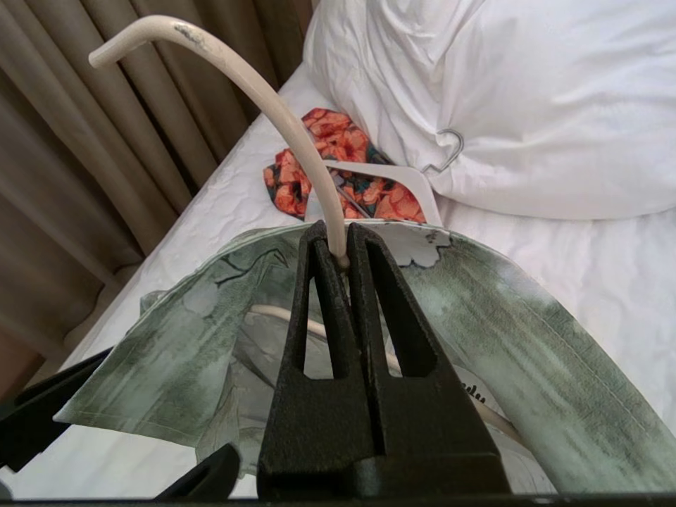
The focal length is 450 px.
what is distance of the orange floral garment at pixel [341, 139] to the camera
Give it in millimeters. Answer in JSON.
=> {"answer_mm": 1031}
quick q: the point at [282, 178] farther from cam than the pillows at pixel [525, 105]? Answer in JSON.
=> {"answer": true}
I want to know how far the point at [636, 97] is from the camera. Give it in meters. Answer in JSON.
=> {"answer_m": 0.700}
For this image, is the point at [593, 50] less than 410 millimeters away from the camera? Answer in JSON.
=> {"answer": false}
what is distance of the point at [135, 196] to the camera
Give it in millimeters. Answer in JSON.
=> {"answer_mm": 1592}
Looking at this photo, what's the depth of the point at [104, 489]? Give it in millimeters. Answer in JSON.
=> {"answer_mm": 707}
